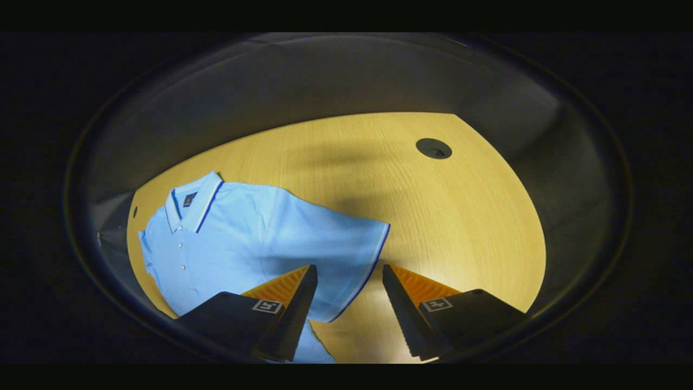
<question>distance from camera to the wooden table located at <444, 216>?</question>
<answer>6.9 inches</answer>
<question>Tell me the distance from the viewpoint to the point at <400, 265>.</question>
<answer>6.4 inches</answer>
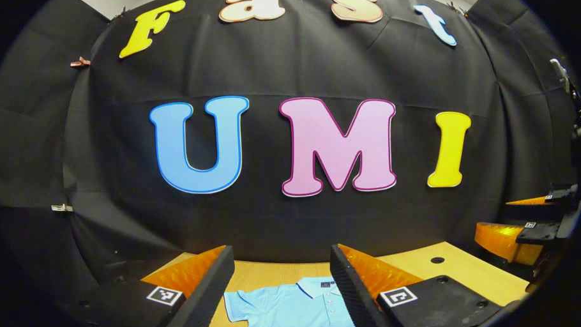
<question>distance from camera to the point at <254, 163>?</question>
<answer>22.9 inches</answer>
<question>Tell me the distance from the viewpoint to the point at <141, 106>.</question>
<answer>22.1 inches</answer>
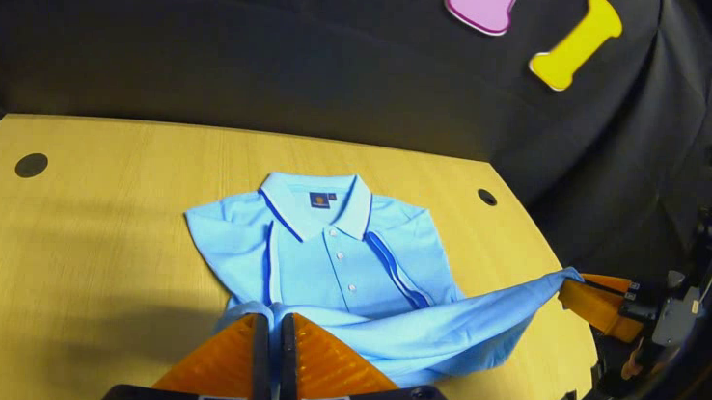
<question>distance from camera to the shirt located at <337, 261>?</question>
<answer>15.0 inches</answer>
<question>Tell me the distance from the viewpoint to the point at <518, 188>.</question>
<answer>33.7 inches</answer>
